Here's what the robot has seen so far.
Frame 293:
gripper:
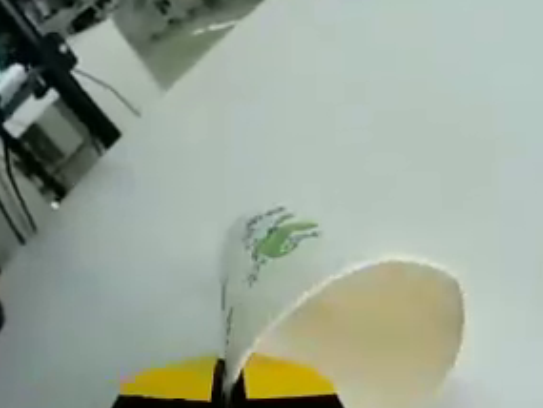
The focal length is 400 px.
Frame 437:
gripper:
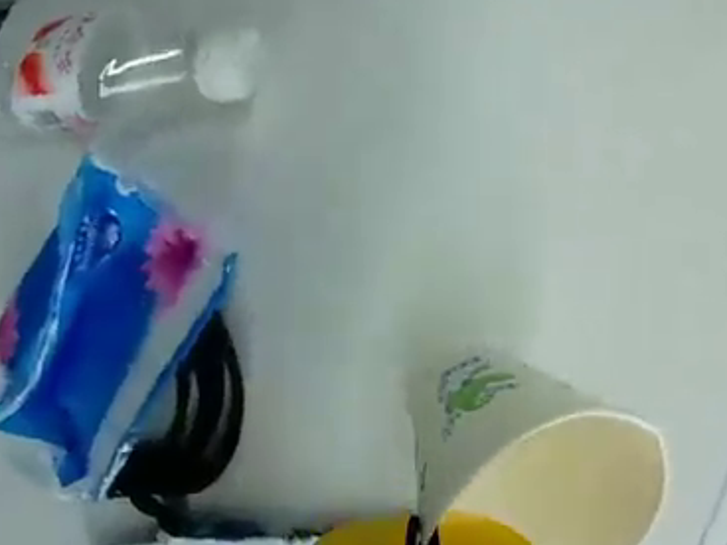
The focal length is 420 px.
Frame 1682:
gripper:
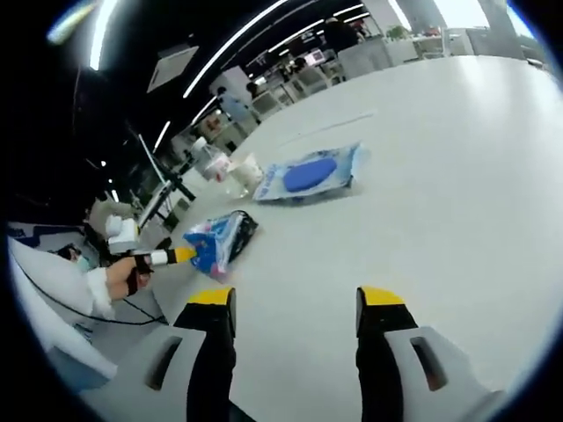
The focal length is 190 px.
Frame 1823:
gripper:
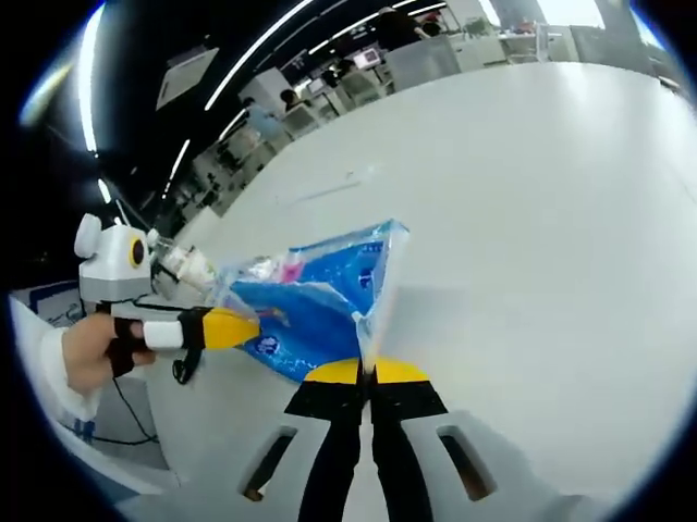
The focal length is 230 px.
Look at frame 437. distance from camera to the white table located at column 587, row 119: 0.18 m
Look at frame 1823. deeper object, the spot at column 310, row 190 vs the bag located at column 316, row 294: The spot at column 310, row 190
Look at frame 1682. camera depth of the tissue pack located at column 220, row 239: 0.28 m
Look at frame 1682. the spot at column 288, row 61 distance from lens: 2.94 m
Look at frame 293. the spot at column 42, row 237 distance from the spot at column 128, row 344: 0.23 m
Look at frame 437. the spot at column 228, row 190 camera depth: 0.18 m
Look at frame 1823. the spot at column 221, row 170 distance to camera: 4.49 m
